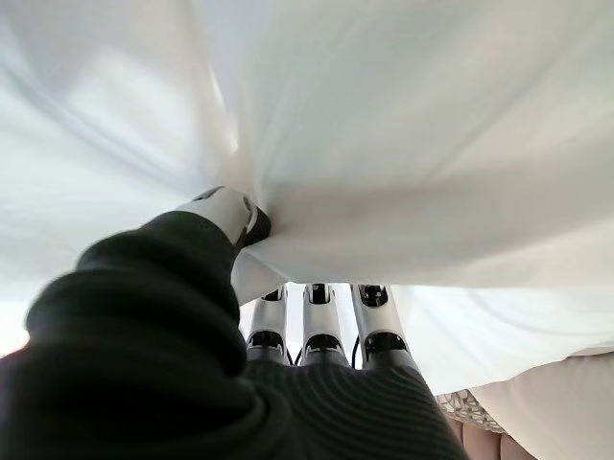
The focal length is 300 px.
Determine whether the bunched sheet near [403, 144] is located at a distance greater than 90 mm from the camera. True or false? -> true
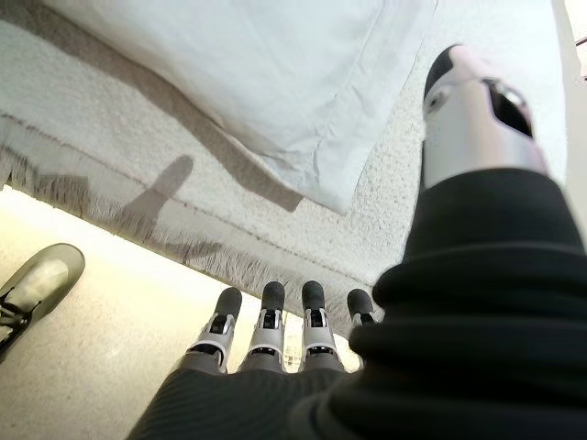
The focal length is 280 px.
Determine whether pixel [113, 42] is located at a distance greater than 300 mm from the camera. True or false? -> false
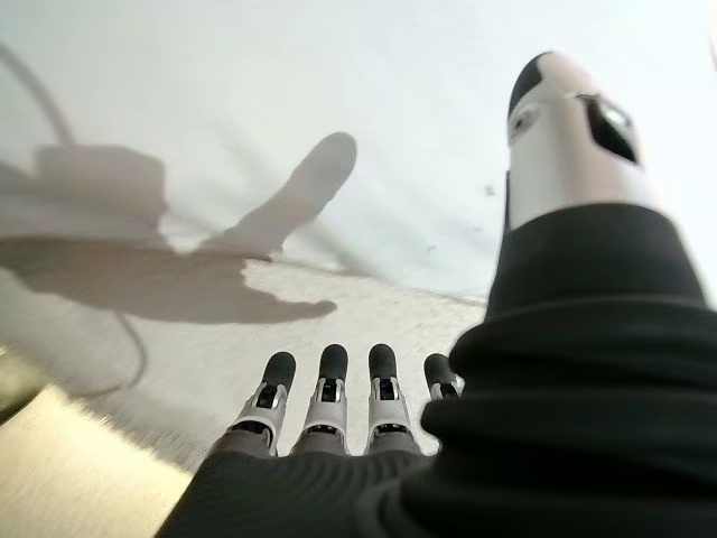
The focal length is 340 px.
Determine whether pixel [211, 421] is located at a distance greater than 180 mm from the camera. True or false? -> true
